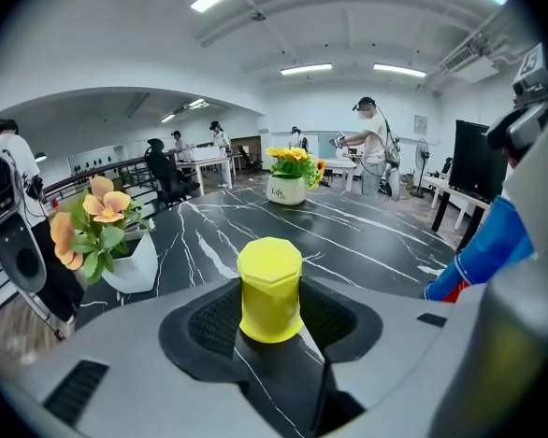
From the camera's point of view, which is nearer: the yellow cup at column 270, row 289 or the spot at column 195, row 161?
yellow cup at column 270, row 289
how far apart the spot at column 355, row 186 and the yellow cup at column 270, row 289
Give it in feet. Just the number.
13
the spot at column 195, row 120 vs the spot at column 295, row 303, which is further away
spot at column 195, row 120
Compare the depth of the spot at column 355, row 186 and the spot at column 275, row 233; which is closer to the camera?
spot at column 275, row 233
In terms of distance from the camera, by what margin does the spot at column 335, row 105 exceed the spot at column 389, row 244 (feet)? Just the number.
11
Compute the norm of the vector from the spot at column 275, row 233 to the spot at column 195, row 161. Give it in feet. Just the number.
9
